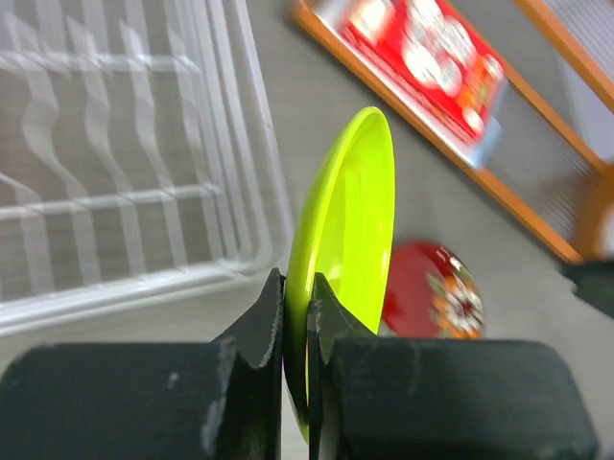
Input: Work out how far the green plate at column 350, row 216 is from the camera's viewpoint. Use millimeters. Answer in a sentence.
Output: The green plate at column 350, row 216 lies at roughly 218 mm from the camera.
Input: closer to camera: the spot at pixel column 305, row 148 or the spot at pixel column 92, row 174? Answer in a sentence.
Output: Comparing how far the spot at pixel column 305, row 148 and the spot at pixel column 92, row 174 are from the camera, the nearer is the spot at pixel column 92, row 174.
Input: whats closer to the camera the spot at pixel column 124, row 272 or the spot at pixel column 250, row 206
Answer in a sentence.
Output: Weighing the spot at pixel column 124, row 272 against the spot at pixel column 250, row 206 for camera distance, the nearer is the spot at pixel column 124, row 272.
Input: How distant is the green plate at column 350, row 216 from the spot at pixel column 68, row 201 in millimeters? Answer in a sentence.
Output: The straight-line distance between the spot at pixel column 68, row 201 and the green plate at column 350, row 216 is 217 mm.
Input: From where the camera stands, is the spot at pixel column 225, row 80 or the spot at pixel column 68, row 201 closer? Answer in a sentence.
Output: Of the spot at pixel column 225, row 80 and the spot at pixel column 68, row 201, nearest the camera position is the spot at pixel column 68, row 201.
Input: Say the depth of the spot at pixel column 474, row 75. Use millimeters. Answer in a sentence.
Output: Seen from the camera, the spot at pixel column 474, row 75 lies at a depth of 437 mm.
